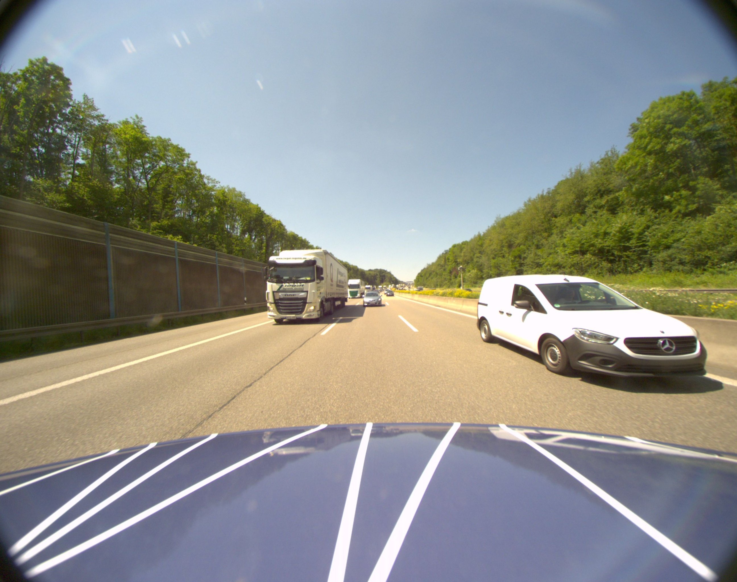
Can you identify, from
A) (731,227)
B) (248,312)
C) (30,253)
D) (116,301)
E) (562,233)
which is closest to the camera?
(30,253)

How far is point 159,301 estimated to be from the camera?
14105 mm

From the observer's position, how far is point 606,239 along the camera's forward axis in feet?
119

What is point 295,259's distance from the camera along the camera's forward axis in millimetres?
12599

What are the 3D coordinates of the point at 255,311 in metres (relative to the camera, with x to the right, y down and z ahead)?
(-9.86, 1.54, 22.35)

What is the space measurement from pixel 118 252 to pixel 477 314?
617 inches

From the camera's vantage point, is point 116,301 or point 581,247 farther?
point 581,247

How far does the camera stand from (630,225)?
3295 cm

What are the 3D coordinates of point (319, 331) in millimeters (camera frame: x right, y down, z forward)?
(-2178, 1598, 11090)

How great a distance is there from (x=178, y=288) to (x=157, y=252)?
238 centimetres

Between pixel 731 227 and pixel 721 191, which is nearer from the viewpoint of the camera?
pixel 731 227

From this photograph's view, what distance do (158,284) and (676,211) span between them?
51.6 m

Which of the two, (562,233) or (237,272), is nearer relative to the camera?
(237,272)

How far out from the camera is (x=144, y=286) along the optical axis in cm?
1324

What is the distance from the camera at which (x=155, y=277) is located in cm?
1397

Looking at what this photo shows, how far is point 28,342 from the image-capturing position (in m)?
7.66

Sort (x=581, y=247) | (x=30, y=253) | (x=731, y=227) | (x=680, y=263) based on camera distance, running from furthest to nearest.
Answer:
1. (x=581, y=247)
2. (x=680, y=263)
3. (x=731, y=227)
4. (x=30, y=253)

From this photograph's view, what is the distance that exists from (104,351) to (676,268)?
147ft

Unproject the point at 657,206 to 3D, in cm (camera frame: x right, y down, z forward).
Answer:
(3936, -1199, 3546)

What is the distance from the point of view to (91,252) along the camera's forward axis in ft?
35.5

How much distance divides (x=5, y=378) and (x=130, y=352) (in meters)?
2.41

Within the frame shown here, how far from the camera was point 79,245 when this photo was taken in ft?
34.2

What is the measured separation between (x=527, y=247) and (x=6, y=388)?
7162 centimetres
